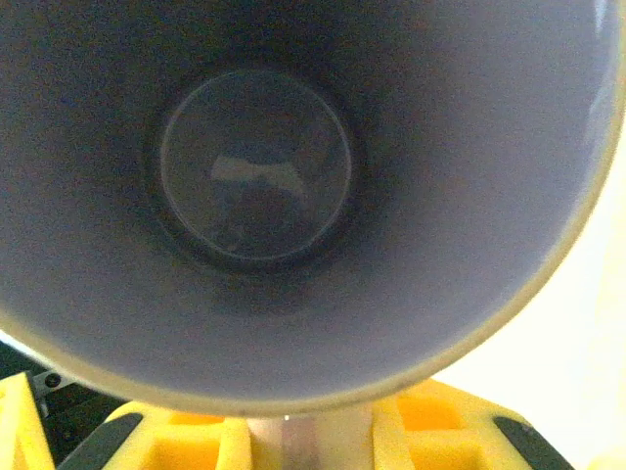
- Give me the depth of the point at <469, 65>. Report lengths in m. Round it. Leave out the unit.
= 0.07
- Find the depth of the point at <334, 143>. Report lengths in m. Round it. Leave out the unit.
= 0.12
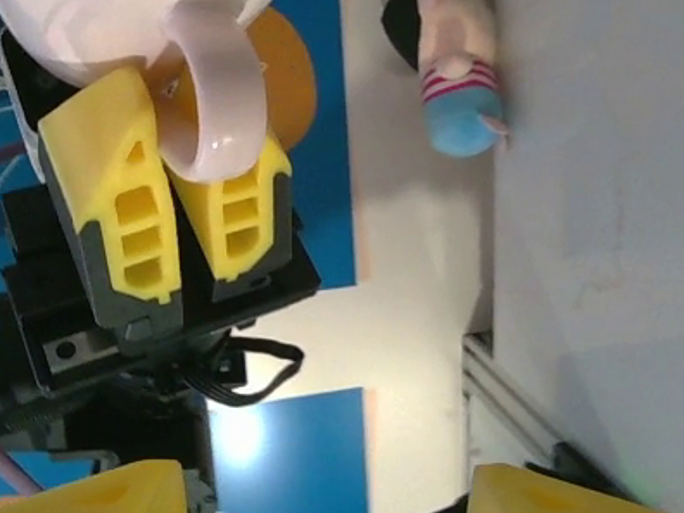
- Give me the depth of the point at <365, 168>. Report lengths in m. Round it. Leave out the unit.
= 0.72
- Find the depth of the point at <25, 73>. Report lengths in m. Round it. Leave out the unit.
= 0.23
